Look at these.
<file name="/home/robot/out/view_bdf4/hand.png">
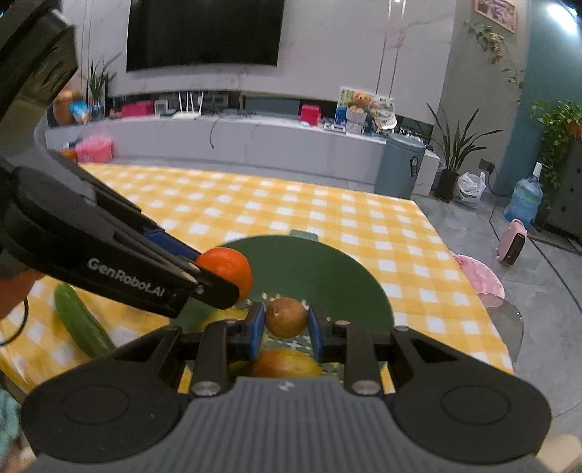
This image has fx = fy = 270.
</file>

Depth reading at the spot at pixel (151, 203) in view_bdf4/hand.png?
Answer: Maybe 49.5 cm.
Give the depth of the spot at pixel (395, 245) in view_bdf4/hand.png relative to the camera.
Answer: Depth: 46.2 cm.
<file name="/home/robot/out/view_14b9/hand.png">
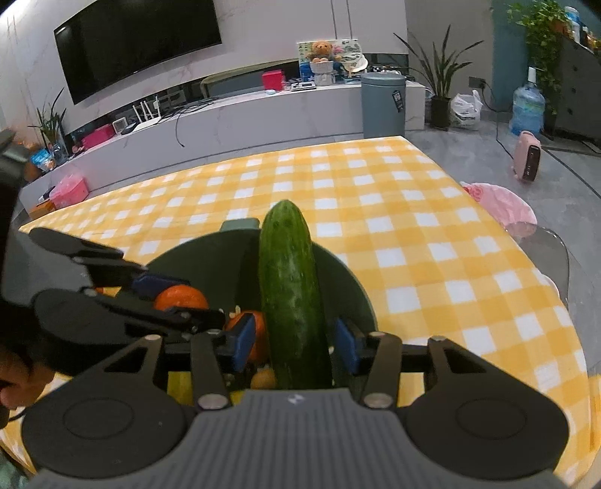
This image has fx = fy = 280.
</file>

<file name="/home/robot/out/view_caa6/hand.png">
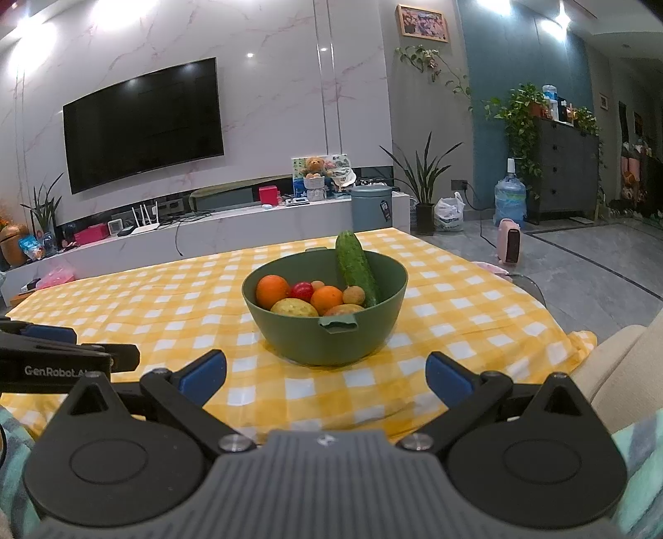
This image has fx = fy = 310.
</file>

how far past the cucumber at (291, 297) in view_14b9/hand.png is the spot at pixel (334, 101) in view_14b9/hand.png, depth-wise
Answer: 131.2 cm, approximately.
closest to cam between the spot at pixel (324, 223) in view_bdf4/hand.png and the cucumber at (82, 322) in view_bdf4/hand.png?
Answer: Looks like the cucumber at (82, 322) in view_bdf4/hand.png.
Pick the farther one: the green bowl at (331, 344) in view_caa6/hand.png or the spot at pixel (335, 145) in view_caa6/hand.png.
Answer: The spot at pixel (335, 145) in view_caa6/hand.png is farther.
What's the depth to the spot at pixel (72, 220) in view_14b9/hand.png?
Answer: It's about 49.5 cm away.
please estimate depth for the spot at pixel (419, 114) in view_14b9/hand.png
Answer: Roughly 151.4 cm from the viewpoint.
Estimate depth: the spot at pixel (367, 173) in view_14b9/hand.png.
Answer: Depth: 42.1 cm.
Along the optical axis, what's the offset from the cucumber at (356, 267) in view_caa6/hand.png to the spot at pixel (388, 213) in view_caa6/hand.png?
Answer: The spot at pixel (388, 213) in view_caa6/hand.png sits 140.7 cm further back.
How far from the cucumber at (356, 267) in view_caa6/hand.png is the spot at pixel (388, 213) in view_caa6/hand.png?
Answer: I get 149.4 cm.
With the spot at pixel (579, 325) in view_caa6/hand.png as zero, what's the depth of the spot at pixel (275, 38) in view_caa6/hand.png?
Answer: by 70.2 cm
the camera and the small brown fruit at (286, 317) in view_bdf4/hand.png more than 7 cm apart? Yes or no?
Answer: Yes
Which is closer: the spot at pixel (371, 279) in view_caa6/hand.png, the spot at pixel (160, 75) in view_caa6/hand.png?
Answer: The spot at pixel (371, 279) in view_caa6/hand.png, it seems.
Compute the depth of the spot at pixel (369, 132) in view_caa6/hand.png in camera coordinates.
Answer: The camera is 207.6 cm from the spot at pixel (369, 132) in view_caa6/hand.png.
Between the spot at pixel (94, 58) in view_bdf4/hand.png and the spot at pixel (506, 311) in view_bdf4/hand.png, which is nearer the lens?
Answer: Should be the spot at pixel (506, 311) in view_bdf4/hand.png.
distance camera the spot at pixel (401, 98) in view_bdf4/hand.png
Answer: Close to 164.3 cm.
